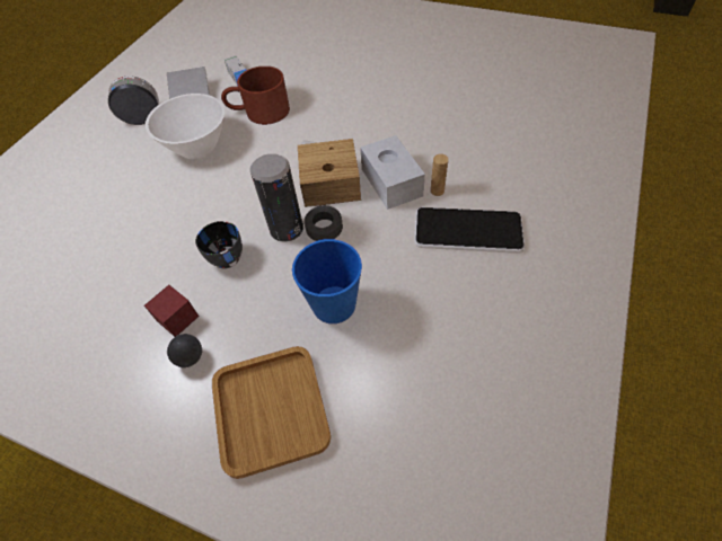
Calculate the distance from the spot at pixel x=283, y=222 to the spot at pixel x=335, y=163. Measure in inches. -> around 5 inches
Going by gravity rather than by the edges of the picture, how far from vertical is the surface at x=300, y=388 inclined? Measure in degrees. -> around 90°
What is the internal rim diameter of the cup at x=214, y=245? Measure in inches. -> around 2 inches
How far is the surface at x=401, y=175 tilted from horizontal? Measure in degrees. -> around 1°
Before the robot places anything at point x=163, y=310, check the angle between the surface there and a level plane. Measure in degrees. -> around 1°
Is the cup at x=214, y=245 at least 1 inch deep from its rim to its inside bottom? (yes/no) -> yes
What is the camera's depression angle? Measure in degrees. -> around 55°
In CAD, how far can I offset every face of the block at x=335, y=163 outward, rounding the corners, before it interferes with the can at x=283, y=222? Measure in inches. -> around 1 inch
